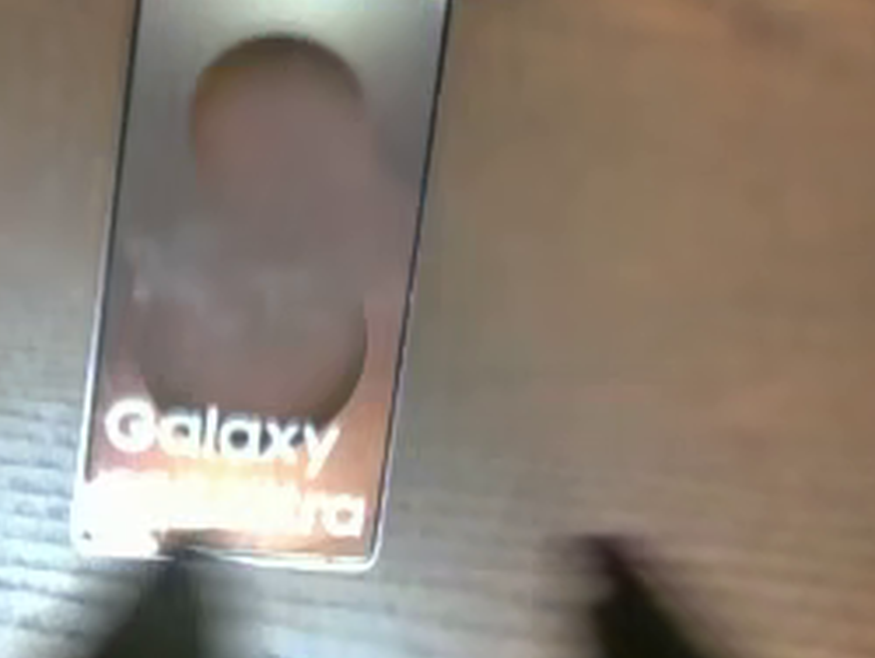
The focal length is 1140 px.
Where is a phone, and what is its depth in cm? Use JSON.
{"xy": [292, 22], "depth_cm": 27.7}
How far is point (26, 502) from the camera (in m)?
0.285
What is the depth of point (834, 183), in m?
0.323
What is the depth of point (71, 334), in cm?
28.3
